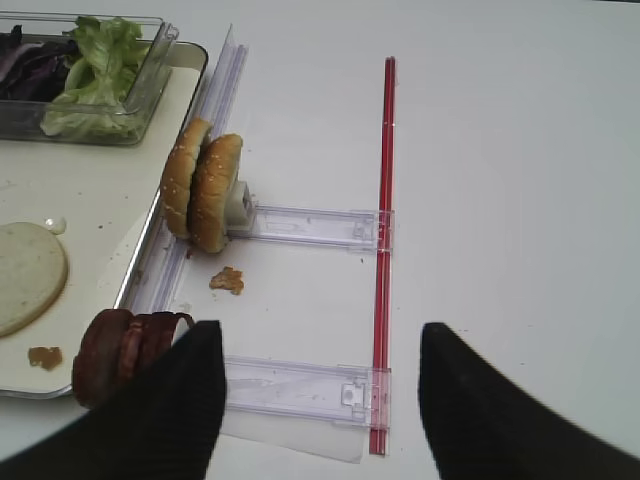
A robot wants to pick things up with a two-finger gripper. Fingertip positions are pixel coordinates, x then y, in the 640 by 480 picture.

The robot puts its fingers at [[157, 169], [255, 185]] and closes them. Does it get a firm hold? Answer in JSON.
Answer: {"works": true}

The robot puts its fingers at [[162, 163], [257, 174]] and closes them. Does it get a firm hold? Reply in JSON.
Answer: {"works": true}

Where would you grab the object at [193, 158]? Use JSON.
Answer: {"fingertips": [[150, 171], [259, 179]]}

